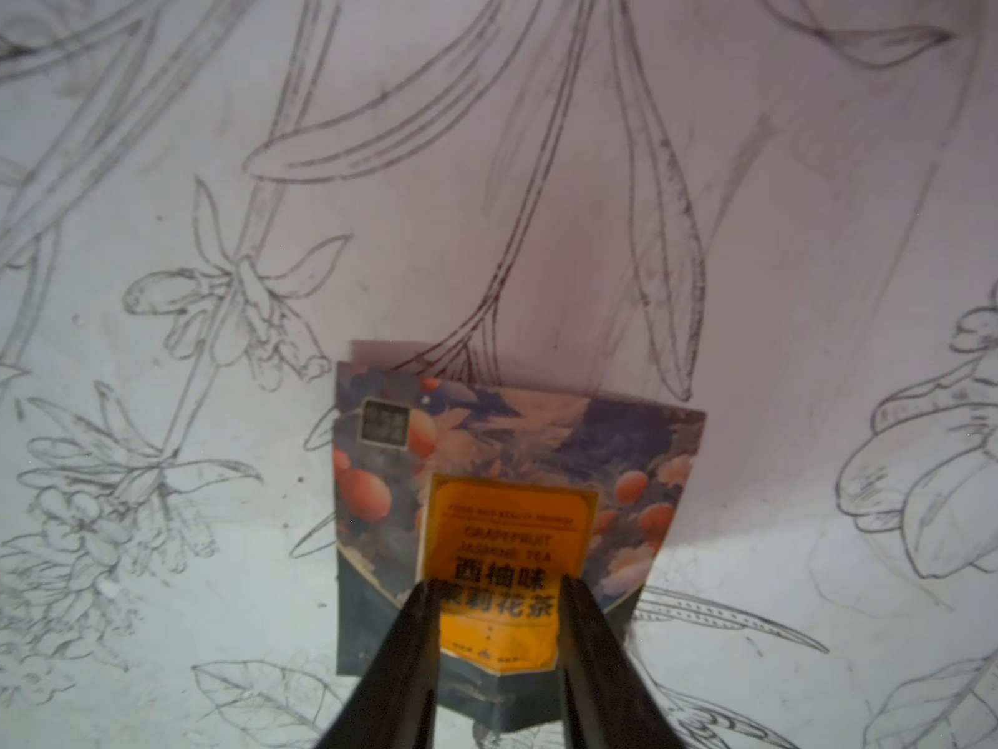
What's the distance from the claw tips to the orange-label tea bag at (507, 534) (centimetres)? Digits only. 1.9
